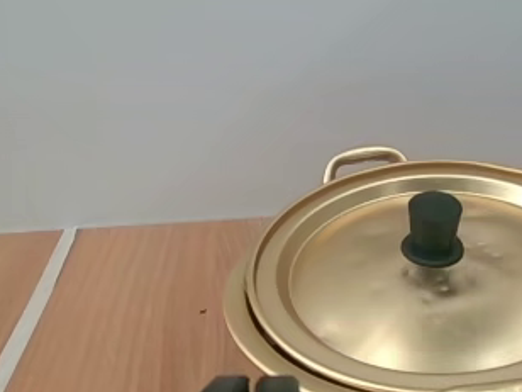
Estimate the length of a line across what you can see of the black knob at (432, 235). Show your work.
Real size ≈ 3.2 cm
Opposite edges: (432, 192), (432, 267)
Size in the image = 267 − 192 = 75 px
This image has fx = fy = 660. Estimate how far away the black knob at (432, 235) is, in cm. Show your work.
Depth = focal length × real size / size in the image = 660 × 3.2 / 75 = 28.2 cm
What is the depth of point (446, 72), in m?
0.449
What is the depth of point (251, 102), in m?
0.449
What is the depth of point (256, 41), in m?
0.429
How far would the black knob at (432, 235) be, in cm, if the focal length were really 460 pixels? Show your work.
Depth = focal length × real size / size in the image = 460 × 3.2 / 75 = 19.6 cm
